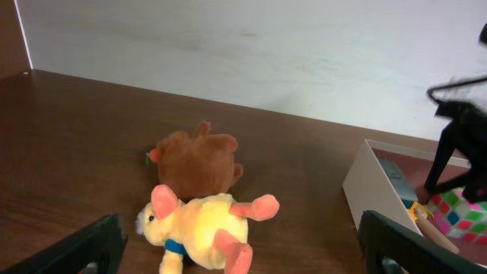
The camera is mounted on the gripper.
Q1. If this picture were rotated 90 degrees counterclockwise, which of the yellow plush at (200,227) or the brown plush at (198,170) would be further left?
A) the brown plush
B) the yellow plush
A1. A

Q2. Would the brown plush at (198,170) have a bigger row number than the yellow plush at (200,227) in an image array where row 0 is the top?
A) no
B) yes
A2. A

